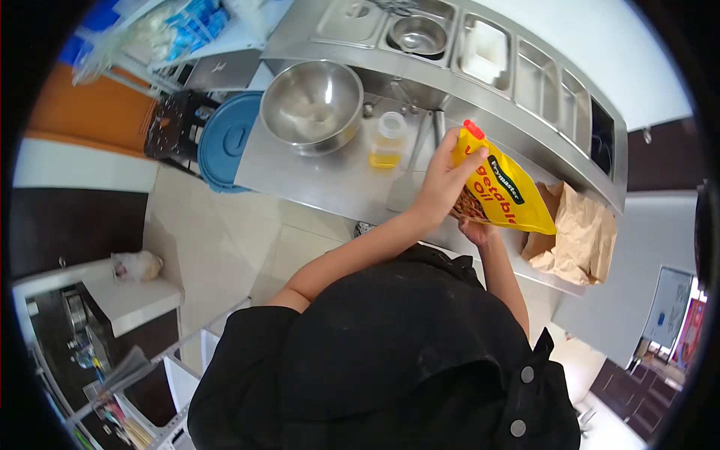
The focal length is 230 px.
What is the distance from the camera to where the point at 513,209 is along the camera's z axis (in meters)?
0.24

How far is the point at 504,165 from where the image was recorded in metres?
0.21

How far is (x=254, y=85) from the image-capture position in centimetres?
70.3

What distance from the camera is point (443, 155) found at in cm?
24.7

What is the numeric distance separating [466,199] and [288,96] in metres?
0.40

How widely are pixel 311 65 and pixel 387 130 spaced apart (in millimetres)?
217

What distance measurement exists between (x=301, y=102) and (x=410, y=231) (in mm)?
375

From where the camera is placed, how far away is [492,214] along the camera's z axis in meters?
0.28

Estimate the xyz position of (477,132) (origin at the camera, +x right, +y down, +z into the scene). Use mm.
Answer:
(120, -111, 202)

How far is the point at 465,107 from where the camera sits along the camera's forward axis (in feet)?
1.49

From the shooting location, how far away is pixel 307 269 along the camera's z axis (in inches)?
12.21

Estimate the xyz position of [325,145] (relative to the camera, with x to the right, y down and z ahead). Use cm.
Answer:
(-7.5, -19.0, 44.1)

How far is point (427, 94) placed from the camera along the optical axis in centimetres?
47.3

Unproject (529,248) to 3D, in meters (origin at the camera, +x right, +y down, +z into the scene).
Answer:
(0.452, 0.028, 0.501)

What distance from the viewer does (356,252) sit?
0.28m

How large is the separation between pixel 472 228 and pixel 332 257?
0.29 metres
